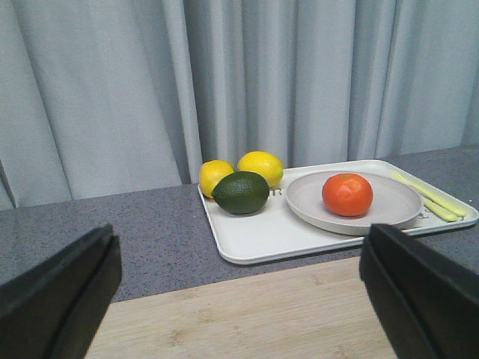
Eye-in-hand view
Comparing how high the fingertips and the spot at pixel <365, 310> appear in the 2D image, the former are higher.
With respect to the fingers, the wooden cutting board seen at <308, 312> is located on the right.
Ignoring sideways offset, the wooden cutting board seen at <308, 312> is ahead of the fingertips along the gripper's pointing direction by 179 mm.
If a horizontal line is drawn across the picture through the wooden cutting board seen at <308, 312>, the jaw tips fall above it.
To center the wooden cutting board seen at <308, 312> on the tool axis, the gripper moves 67 mm right and 180 mm down.
